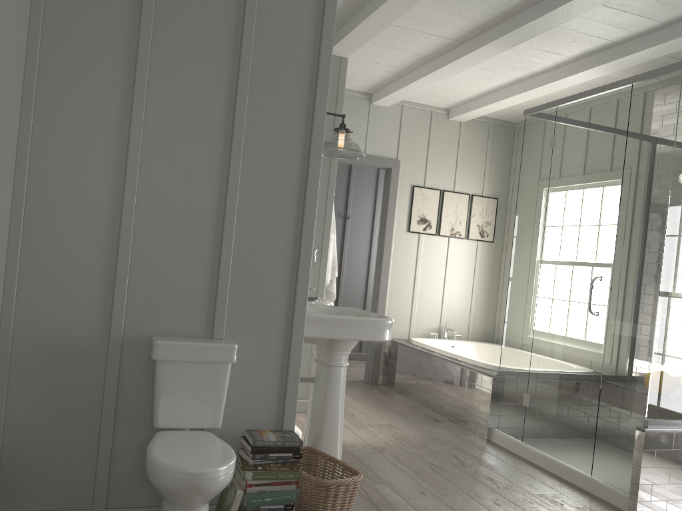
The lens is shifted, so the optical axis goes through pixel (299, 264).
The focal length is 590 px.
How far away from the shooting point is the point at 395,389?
5.49 m

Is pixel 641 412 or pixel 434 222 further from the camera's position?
pixel 434 222

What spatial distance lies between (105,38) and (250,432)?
1643 mm

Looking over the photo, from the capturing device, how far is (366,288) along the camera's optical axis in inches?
280

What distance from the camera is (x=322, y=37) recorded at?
2.50 m

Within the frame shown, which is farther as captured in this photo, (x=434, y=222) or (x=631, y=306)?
(x=434, y=222)

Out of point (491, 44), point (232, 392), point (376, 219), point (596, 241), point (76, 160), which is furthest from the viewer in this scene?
point (376, 219)

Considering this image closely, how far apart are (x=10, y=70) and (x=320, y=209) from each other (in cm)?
274

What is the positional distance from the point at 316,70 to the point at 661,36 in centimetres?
250

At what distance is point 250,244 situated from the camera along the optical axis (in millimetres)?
2449

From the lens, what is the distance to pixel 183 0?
2.32 meters

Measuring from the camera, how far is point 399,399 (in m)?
5.19

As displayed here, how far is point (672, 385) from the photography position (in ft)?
10.1

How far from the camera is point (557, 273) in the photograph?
12.3ft

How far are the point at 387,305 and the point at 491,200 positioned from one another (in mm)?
1559

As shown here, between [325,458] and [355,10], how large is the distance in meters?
2.77

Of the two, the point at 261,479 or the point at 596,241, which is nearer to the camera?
the point at 261,479

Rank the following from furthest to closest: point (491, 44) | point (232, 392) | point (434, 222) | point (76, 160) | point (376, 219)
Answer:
point (376, 219) > point (434, 222) > point (491, 44) > point (232, 392) > point (76, 160)

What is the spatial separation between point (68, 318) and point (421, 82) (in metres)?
3.62

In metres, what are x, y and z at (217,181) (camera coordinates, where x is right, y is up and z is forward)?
(-0.33, 0.34, 2.39)

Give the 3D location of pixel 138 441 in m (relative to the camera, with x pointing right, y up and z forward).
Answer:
(-0.64, -0.70, 2.34)

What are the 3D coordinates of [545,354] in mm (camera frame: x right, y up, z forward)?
(1571, -579, 3770)

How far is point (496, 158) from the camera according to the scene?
19.9ft
